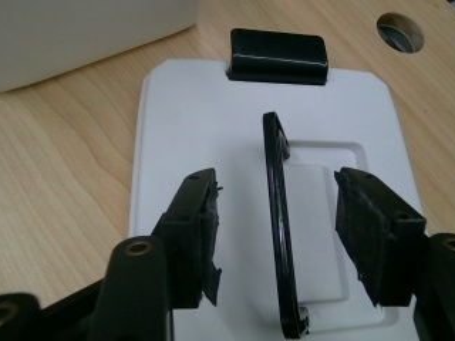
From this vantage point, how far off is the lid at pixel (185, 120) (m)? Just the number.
0.192
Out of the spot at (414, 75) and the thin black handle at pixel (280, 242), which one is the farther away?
spot at (414, 75)
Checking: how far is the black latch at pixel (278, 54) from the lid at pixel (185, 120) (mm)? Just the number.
75
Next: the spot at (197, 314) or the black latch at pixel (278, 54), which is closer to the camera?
spot at (197, 314)
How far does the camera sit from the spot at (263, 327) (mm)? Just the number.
154
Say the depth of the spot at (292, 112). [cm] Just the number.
20.2
